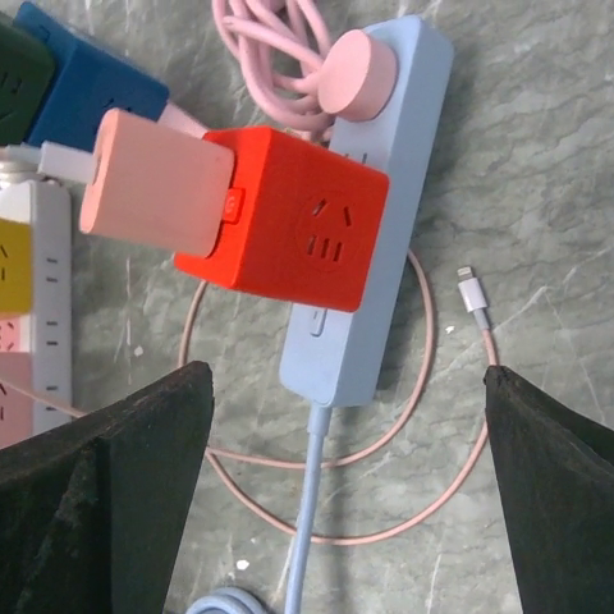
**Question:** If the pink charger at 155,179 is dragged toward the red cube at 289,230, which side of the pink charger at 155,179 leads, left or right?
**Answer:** right

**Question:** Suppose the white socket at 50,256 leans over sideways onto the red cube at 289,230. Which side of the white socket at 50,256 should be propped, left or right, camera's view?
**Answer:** right

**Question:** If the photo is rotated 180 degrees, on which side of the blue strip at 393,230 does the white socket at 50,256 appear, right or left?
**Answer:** right

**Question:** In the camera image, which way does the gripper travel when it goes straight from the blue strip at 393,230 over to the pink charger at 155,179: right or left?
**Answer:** left

